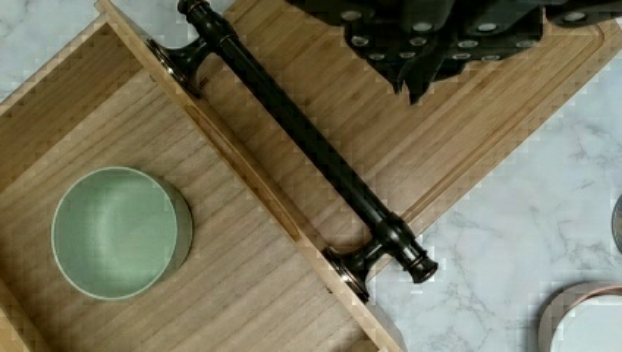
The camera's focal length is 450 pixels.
Which is the closer of the two, the point at (100,226) or the point at (370,254)? -> Between the point at (100,226) and the point at (370,254), the one that comes first in depth is the point at (370,254).
Give me the depth of the wooden cutting board at (454,138). Not visible? Then just say absent. -> The wooden cutting board at (454,138) has a depth from the camera of 17.2 inches.
Locate the light-wood drawer and estimate the distance from the camera (inches). Not visible? Then just say absent. -> (242,279), 16.7 inches
Where in the image do you see a green bowl, and how far from the camera (in inches)? Not visible? Then just say absent. -> (113,232), 16.9 inches
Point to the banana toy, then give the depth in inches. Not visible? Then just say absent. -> absent
